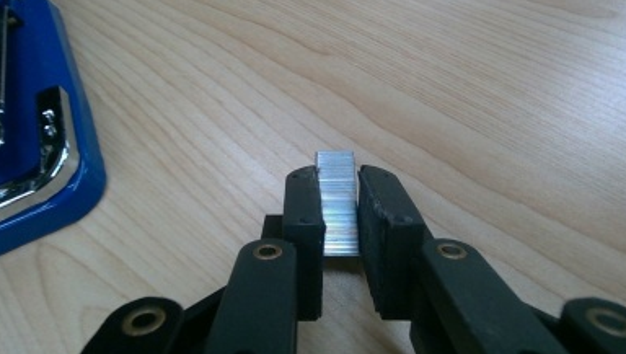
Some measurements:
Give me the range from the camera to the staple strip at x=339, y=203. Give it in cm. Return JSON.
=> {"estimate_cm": 9.5}
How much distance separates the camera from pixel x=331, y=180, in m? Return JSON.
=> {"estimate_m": 0.098}
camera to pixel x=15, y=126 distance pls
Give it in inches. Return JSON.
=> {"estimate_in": 4.9}
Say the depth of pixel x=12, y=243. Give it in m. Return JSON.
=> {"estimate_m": 0.114}
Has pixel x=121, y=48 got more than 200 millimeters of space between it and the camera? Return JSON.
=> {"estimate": false}
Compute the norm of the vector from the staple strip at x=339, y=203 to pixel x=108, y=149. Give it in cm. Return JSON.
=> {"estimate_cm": 9.7}
